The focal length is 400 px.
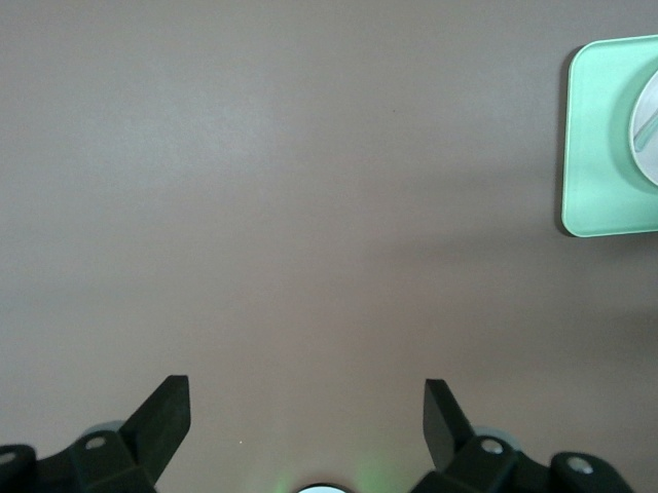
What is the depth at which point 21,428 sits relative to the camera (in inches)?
26.85

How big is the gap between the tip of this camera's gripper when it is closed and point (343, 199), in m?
0.44

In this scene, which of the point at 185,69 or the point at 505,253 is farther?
the point at 505,253

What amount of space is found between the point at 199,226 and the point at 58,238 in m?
0.22

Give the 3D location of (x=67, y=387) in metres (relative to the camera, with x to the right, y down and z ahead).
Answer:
(-0.444, 0.230, 0.662)

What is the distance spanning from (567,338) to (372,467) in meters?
0.39

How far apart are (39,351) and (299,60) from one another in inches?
24.35

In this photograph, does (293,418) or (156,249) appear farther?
(293,418)

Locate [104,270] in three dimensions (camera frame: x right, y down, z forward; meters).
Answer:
(-0.353, 0.031, 0.614)

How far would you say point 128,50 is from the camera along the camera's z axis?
0.54 m

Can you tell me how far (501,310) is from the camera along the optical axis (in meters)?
0.62

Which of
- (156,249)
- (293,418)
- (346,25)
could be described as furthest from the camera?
(293,418)

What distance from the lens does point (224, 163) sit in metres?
0.57

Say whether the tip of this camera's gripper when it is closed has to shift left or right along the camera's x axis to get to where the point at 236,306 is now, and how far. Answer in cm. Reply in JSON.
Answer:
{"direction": "left", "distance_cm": 13.9}

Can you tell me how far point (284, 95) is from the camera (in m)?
0.55

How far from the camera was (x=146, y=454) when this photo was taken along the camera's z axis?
11.7 cm

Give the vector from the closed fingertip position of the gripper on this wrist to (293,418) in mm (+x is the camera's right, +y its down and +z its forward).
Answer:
(-55, 221, 505)

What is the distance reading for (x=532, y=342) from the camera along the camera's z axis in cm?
63.2

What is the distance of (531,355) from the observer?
2.090 ft

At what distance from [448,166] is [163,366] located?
1.794ft

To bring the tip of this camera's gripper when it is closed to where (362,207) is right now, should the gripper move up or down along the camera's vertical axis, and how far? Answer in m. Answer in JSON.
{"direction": "up", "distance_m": 0.125}

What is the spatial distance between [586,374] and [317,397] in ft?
1.45

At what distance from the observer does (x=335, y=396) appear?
0.66 metres

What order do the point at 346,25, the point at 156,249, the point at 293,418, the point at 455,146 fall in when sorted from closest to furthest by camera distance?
the point at 346,25 < the point at 455,146 < the point at 156,249 < the point at 293,418

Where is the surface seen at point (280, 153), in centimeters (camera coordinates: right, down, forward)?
(-7.5, -13.9, 57.0)

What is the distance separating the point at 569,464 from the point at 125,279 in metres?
0.64
